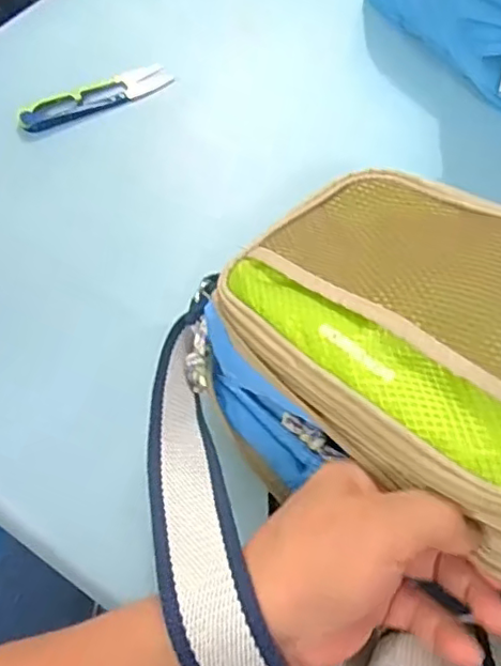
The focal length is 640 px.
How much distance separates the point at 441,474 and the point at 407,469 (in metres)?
0.013

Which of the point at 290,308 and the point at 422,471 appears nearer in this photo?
the point at 422,471

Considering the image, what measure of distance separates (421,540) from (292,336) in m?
0.100

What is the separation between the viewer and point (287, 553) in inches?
9.12

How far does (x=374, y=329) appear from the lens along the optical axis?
271mm

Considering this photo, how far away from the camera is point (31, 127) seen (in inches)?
17.81

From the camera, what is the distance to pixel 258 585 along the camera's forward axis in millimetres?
226

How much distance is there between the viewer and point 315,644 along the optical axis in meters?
0.230

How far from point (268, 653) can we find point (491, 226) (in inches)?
8.66

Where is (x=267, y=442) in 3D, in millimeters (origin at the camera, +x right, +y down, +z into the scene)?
(9, 56, 331)

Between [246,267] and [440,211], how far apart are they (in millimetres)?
108

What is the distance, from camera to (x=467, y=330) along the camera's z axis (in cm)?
26.7

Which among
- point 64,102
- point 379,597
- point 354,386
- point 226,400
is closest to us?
point 379,597

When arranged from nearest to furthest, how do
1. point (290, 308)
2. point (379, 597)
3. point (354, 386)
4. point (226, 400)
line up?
point (379, 597) → point (354, 386) → point (290, 308) → point (226, 400)

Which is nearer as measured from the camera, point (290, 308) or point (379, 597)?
point (379, 597)

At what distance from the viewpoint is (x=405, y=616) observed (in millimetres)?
265

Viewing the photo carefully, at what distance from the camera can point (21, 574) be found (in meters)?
0.496

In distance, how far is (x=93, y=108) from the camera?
0.473 m

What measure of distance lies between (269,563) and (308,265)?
14.2 cm

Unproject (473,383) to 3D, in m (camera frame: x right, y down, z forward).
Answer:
(0.085, 0.019, 0.244)

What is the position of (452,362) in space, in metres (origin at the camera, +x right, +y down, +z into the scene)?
(0.079, 0.012, 0.250)

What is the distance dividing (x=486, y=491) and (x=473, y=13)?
346mm
